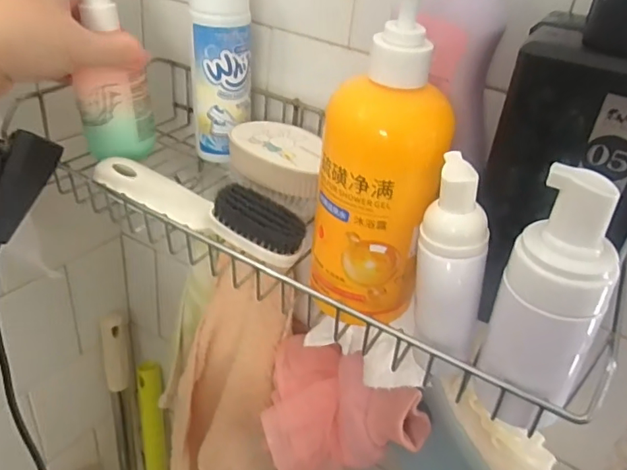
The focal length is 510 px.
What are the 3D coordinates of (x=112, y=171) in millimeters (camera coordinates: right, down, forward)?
(-148, -48, 384)

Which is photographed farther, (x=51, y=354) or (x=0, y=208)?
(x=51, y=354)

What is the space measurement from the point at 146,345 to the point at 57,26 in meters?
0.549

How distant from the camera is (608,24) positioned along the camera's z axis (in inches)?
8.69

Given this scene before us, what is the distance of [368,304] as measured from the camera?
0.985ft

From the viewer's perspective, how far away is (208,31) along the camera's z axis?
0.387 m

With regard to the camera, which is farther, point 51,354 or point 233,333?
point 51,354

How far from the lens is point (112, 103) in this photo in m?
0.403

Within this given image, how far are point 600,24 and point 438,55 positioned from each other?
0.304ft

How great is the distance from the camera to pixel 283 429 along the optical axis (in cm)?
46.5

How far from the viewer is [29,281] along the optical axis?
60.0 centimetres

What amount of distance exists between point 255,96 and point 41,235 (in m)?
0.303

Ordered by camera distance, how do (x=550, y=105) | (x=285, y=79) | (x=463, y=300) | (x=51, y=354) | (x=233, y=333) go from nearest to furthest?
1. (x=550, y=105)
2. (x=463, y=300)
3. (x=285, y=79)
4. (x=233, y=333)
5. (x=51, y=354)

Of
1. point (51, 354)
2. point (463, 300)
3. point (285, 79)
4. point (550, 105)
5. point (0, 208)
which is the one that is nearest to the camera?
point (550, 105)

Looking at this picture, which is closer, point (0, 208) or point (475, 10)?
point (475, 10)

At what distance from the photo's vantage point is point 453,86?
301 millimetres

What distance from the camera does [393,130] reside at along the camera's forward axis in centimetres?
25.2

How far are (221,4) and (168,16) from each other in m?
0.139

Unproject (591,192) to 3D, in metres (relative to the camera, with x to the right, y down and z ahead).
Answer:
(0.111, -0.017, 0.200)

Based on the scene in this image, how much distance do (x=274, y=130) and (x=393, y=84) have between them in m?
0.184

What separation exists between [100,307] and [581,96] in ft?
2.134

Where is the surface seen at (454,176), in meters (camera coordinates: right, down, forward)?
(0.066, -0.027, 0.236)

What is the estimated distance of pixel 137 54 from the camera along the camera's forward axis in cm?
38.9
